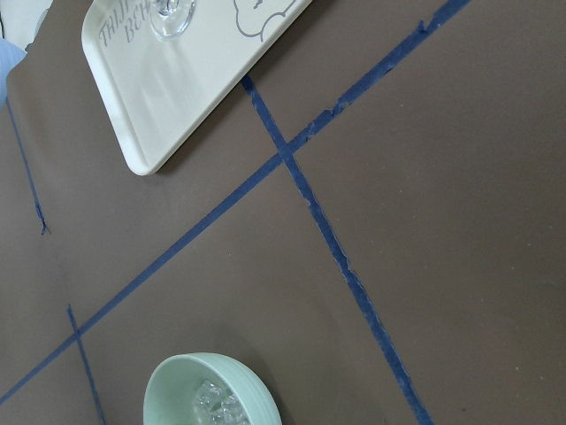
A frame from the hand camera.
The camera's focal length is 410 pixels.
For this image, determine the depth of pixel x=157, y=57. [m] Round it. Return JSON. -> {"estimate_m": 0.42}
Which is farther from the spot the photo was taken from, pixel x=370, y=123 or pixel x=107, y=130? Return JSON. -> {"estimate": "pixel x=107, y=130"}
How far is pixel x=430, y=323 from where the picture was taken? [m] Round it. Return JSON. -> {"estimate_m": 0.26}
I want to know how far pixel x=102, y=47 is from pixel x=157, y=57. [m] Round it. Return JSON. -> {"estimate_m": 0.11}
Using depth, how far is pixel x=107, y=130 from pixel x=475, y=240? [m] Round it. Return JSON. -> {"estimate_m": 0.41}
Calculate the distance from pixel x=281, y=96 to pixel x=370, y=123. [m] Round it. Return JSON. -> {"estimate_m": 0.08}
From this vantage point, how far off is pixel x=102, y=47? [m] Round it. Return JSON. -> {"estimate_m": 0.47}
